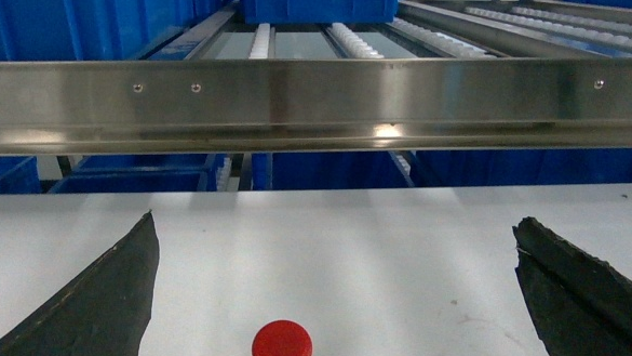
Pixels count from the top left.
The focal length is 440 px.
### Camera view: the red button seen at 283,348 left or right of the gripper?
Left.

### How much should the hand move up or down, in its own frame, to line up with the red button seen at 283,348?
17.7 cm down.

